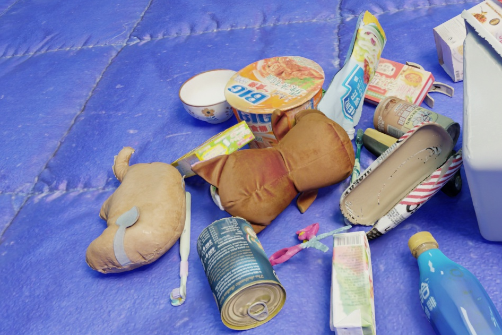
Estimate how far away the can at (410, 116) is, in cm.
71.3
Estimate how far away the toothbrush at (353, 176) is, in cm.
69.2
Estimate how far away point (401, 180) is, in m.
0.554
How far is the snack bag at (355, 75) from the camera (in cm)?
74.6
